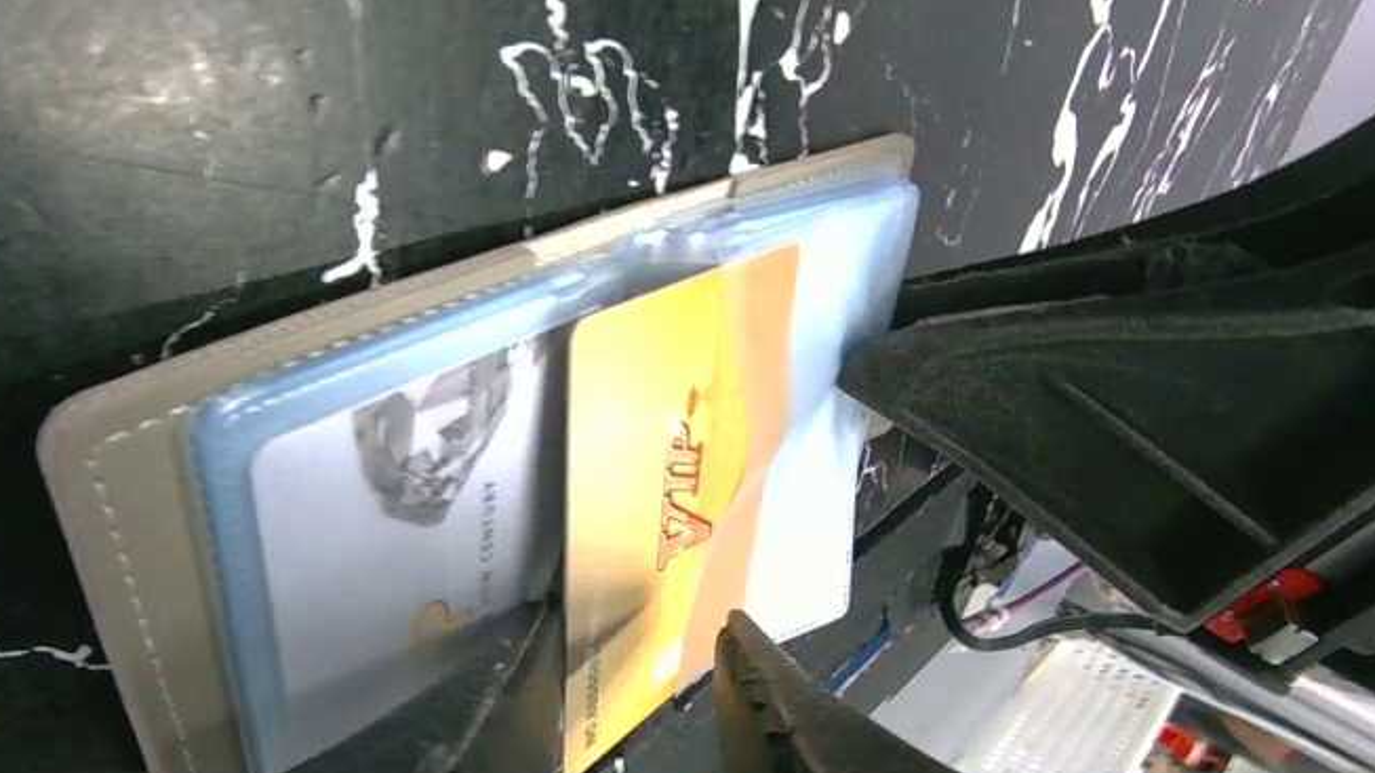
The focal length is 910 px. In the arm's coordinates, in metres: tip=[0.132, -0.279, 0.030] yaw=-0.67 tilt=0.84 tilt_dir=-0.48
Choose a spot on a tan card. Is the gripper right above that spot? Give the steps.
Tan card: pixel (674, 481)
Spot straight below the gripper: (613, 607)
Offset right in the picture ≈ 0.017 m
Offset up in the picture ≈ 0.016 m
Picture right, in the arm's axes = (cos(yaw), sin(yaw)) = (cos(-0.67), sin(-0.67)) = (0.784, -0.621)
Picture up, in the arm's axes = (-sin(yaw), cos(yaw)) = (0.621, 0.784)
Move = offset right · picture right + offset up · picture up = 0.017 · (0.784, -0.621) + 0.016 · (0.621, 0.784) = (0.023, 0.002) m
New position = tip + move = (0.132, -0.279) + (0.023, 0.002) = (0.155, -0.277) m
Distance to move = √(0.023² + 0.002²) = 0.023 m
Lined up (within 0.02 m)? 0.023 ≥ 0.02, so no
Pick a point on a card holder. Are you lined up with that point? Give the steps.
Card holder: pixel (108, 504)
Spot straight below the gripper: (613, 607)
Offset right in the picture ≈ -0.058 m
Offset up in the picture ≈ 0.054 m
Picture right, in the arm's axes = (cos(yaw), sin(yaw)) = (cos(-0.67), sin(-0.67)) = (0.784, -0.621)
Picture up, in the arm's axes = (-sin(yaw), cos(yaw)) = (0.621, 0.784)
Move = offset right · picture right + offset up · picture up = -0.058 · (0.784, -0.621) + 0.054 · (0.621, 0.784) = (-0.012, 0.078) m
New position = tip + move = (0.132, -0.279) + (-0.012, 0.078) = (0.120, -0.201) m
Distance to move = √((-0.012)² + 0.078²) = 0.079 m
Lined up (within 0.02 m)? 0.079 ≥ 0.02, so no
